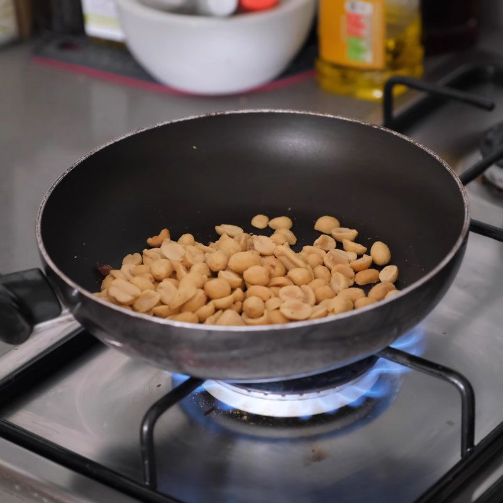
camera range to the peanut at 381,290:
61.4 cm
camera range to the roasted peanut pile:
61.1 cm
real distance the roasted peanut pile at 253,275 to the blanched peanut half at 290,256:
3.2 cm
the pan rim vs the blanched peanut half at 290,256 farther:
the blanched peanut half
